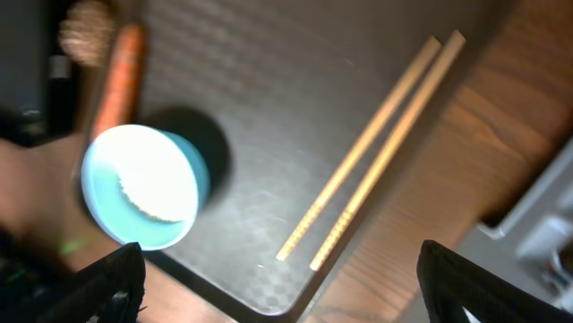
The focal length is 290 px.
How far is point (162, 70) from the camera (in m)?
0.29
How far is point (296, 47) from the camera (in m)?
0.26
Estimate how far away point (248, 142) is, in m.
0.28
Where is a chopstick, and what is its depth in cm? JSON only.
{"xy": [457, 41], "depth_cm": 22.6}
